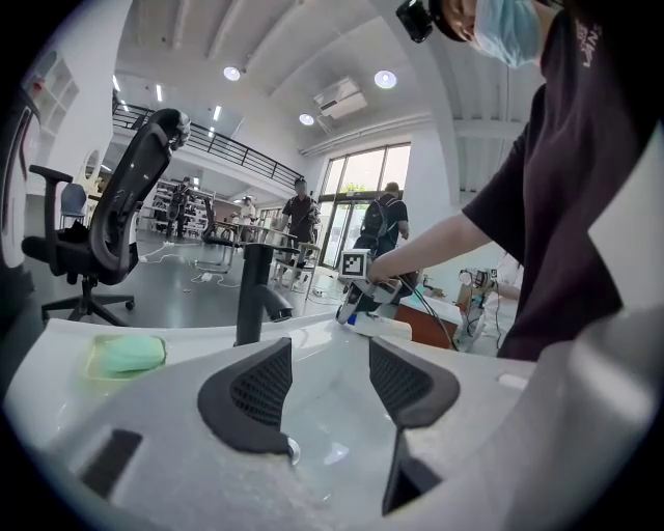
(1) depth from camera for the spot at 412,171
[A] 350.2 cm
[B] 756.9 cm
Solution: A
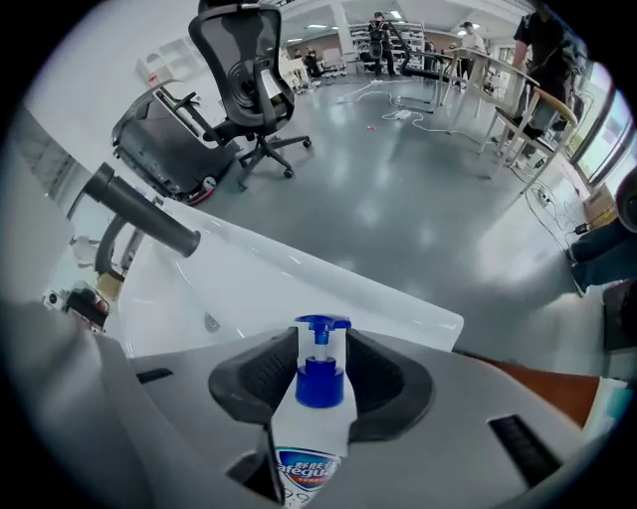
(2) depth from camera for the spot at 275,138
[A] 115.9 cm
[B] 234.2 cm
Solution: A
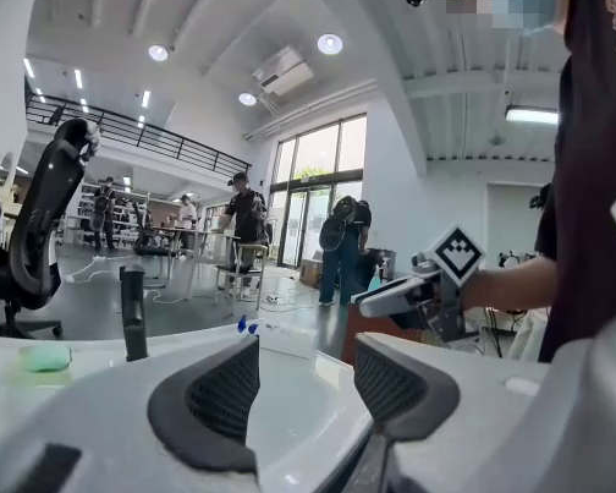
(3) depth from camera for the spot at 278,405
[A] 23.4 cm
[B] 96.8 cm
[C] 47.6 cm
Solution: A
